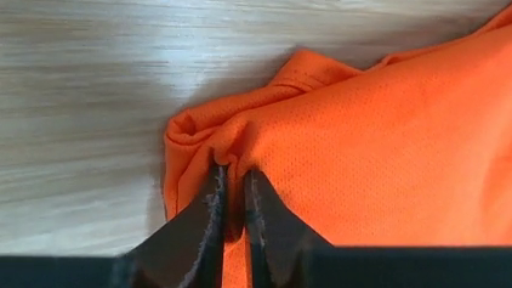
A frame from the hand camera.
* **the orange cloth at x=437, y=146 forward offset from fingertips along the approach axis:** 0.023 metres
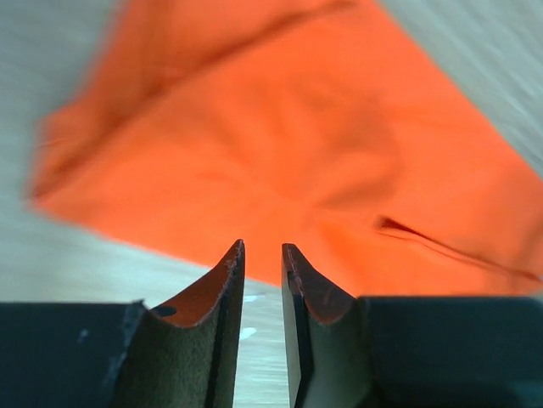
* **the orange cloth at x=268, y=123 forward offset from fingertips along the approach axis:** 0.101 metres
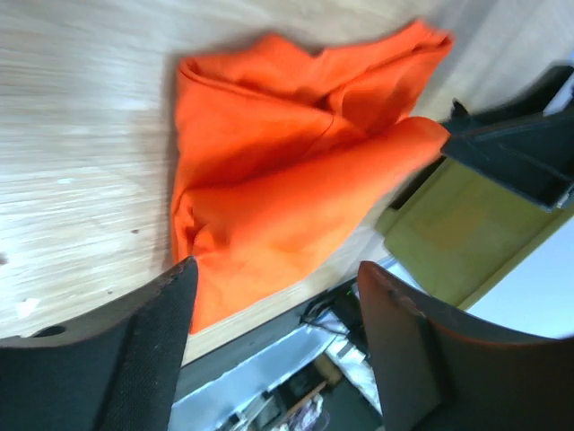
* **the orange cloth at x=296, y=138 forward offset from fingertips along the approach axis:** 0.085 metres
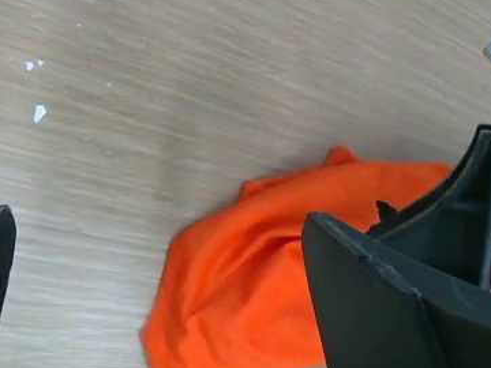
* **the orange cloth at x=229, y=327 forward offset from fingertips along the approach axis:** 0.114 metres
